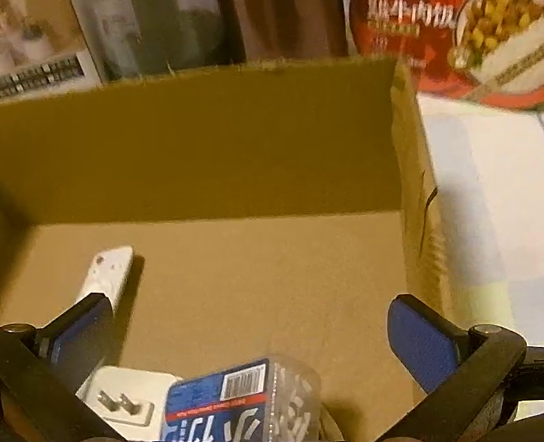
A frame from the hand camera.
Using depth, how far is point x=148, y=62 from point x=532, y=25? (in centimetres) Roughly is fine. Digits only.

34

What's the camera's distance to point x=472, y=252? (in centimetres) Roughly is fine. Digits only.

33

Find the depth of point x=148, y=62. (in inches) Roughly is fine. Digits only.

17

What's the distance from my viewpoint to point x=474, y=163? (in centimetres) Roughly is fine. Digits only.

38

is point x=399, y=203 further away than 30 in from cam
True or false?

False.

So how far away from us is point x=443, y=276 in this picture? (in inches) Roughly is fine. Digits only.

7

